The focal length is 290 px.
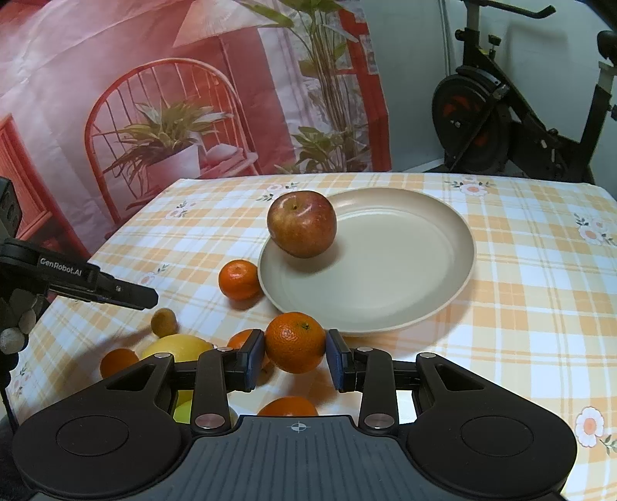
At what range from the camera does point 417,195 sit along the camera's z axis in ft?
0.928

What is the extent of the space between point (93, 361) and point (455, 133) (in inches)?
57.56

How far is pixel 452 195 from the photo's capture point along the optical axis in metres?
0.314

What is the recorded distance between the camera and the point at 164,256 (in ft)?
1.240

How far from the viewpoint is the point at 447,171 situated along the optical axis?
119.9 centimetres

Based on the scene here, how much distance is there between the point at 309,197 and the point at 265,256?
7.0cm

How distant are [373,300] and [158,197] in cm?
55.2

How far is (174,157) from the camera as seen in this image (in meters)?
0.636

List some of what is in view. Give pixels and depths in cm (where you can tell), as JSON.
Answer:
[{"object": "beige plate", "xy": [386, 278], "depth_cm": 24.1}, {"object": "mandarin", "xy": [295, 341], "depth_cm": 13.2}, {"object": "apple", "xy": [302, 224], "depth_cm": 24.9}, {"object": "lemon", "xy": [177, 349]}, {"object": "checked tablecloth", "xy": [521, 308], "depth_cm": 17.7}]

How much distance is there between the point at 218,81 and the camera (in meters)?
0.590

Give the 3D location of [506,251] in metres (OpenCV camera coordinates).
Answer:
(0.203, -0.018, 0.223)

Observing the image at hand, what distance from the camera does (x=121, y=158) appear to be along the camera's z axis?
1.862ft

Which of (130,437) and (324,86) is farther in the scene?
(324,86)

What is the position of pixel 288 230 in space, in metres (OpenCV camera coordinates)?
(-0.007, -0.035, 0.253)

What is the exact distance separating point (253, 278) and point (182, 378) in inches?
6.91

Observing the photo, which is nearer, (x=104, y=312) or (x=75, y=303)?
(x=104, y=312)

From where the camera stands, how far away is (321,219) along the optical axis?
0.250 meters

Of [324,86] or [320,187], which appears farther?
[324,86]
